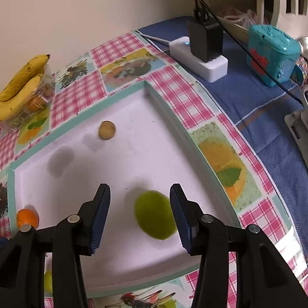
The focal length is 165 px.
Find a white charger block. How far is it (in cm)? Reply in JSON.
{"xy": [214, 68], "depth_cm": 21.2}
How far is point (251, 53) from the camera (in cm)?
19.2
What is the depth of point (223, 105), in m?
0.20
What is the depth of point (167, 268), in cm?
13.6
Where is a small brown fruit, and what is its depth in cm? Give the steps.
Pixel: (106, 130)
Opposite edges: (105, 140), (108, 120)
Apparent size = sqrt((108 - 105)^2 + (140 - 120)^2) = 20 px
Actual size: about 2.7 cm
Depth = focal length * actual size / apparent size = 165 * 2.7 / 20 = 22.3 cm
